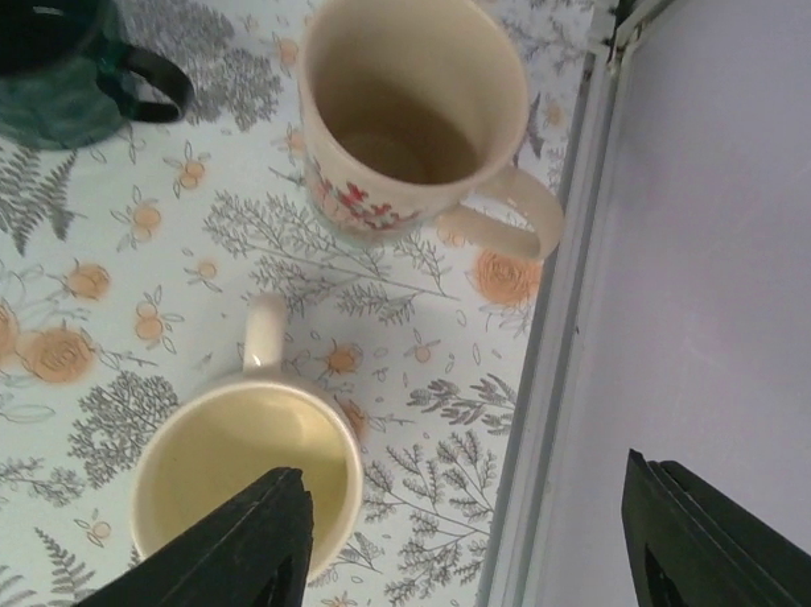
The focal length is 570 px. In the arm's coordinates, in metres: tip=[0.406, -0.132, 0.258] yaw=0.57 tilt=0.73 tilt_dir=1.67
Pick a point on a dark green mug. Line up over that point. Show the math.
Dark green mug: at (16, 49)
Spot straight below the gripper: (345, 441)
Gap right in the picture ≈ -0.167 m
Gap up in the picture ≈ 0.196 m
Picture right, in the arm's axes = (cos(yaw), sin(yaw)) = (cos(0.57), sin(0.57)) = (0.842, 0.540)
Picture up, in the arm's axes = (-sin(yaw), cos(yaw)) = (-0.540, 0.842)
Move = gap right × picture right + gap up × picture up = -0.167 × (0.842, 0.540) + 0.196 × (-0.540, 0.842) = (-0.246, 0.075) m
Goal = tip + move = (0.406, -0.132) + (-0.246, 0.075) = (0.160, -0.057) m
Length of the move = √((-0.246)² + 0.075²) = 0.257 m
Lined up before the move (within 0.02 m)? 0.257 ≥ 0.02, so no
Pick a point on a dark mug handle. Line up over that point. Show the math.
Dark mug handle: at (130, 60)
Spot straight below the gripper: (345, 441)
Gap right in the picture ≈ -0.101 m
Gap up in the picture ≈ 0.167 m
Picture right, in the arm's axes = (cos(yaw), sin(yaw)) = (cos(0.57), sin(0.57)) = (0.842, 0.540)
Picture up, in the arm's axes = (-sin(yaw), cos(yaw)) = (-0.540, 0.842)
Move = gap right × picture right + gap up × picture up = -0.101 × (0.842, 0.540) + 0.167 × (-0.540, 0.842) = (-0.175, 0.086) m
Goal = tip + move = (0.406, -0.132) + (-0.175, 0.086) = (0.231, -0.046) m
Length of the move = √((-0.175)² + 0.086²) = 0.195 m
Lined up before the move (within 0.02 m)? 0.195 ≥ 0.02, so no
